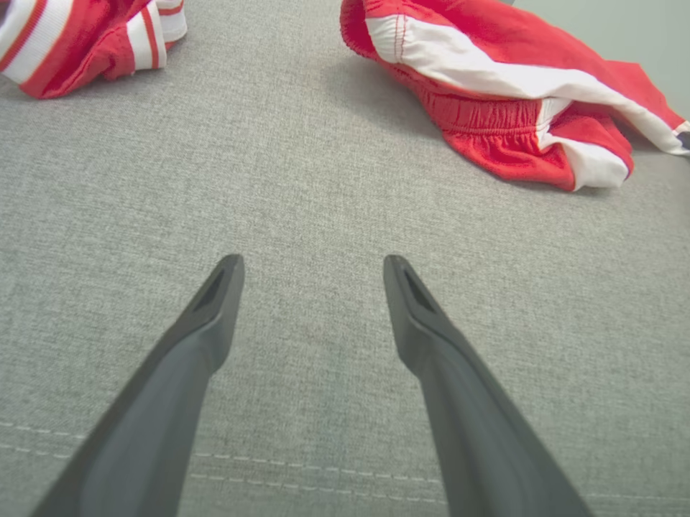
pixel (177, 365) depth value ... 67 millimeters
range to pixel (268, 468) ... 116 millimeters
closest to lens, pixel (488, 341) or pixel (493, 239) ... pixel (488, 341)
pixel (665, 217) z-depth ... 237 millimeters
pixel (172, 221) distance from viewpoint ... 139 millimeters
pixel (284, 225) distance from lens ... 154 millimeters
